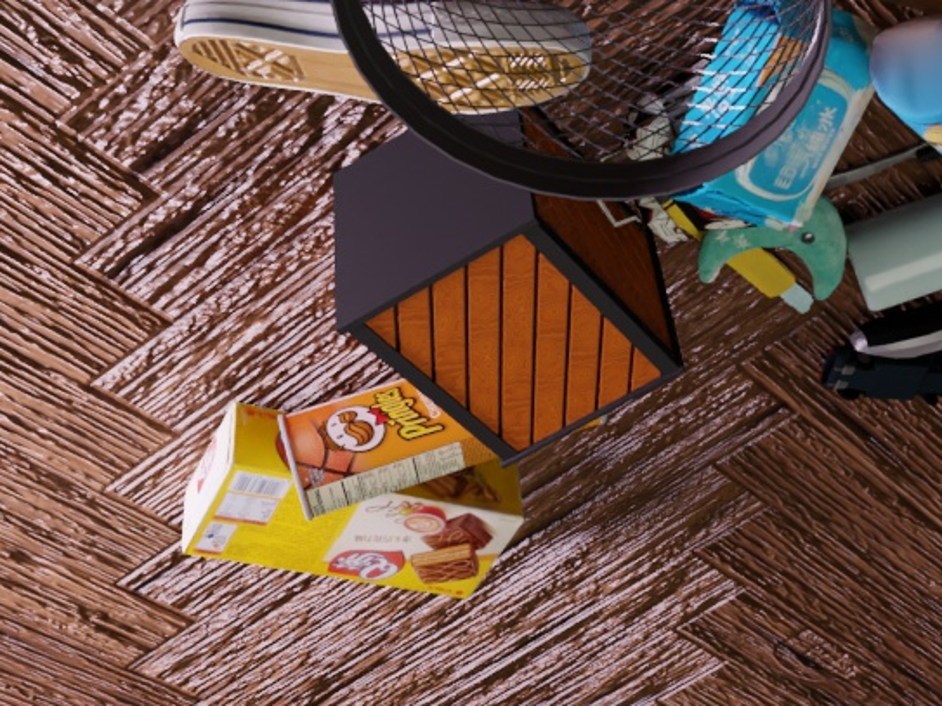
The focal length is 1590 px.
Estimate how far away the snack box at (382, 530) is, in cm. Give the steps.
Opposite edges: (192, 471), (512, 536)
True span parallel to the image plane ≈ 24.6 cm
Apparent span = sqrt((512 - 192)^2 + (536 - 471)^2) = 327 px
Distance = focal length * true span / apparent span = 1590 * 24.6 / 327 = 119.6 cm
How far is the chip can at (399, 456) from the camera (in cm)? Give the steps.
Opposite edges: (299, 502), (484, 444)
True span parallel to the image plane ≈ 13.6 cm
Apparent span = sqrt((484 - 299)^2 + (502 - 444)^2) = 194 px
Distance = focal length * true span / apparent span = 1590 * 13.6 / 194 = 111.5 cm
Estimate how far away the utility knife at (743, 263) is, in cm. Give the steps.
Opposite edges: (660, 200), (814, 304)
True span parallel to the image plane ≈ 13.2 cm
Apparent span = sqrt((814 - 660)^2 + (304 - 200)^2) = 186 px
Distance = focal length * true span / apparent span = 1590 * 13.2 / 186 = 112.8 cm
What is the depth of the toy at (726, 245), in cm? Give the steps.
Opposite edges: (699, 249), (848, 249)
True span parallel to the image plane ≈ 10.3 cm
Apparent span = 848 - 699 = 149 px
Distance = focal length * true span / apparent span = 1590 * 10.3 / 149 = 109.9 cm
